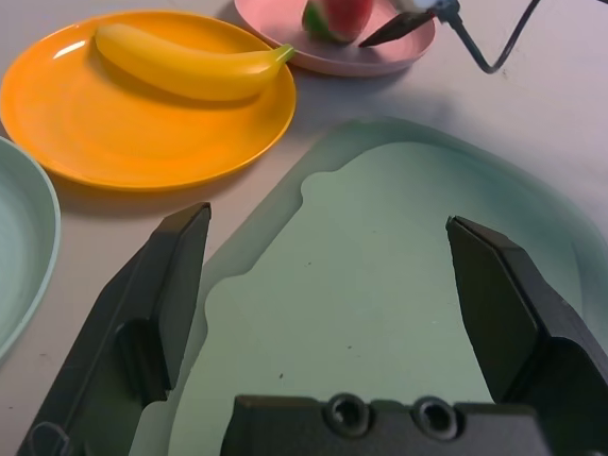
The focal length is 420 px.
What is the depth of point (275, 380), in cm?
20.0
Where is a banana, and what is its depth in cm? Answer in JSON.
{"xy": [182, 70], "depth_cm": 30.4}
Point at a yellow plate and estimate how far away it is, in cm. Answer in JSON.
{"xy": [99, 127], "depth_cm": 28.5}
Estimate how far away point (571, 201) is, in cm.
30.1
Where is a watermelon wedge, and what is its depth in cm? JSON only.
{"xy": [338, 12], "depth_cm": 35.3}
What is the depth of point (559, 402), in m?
0.079
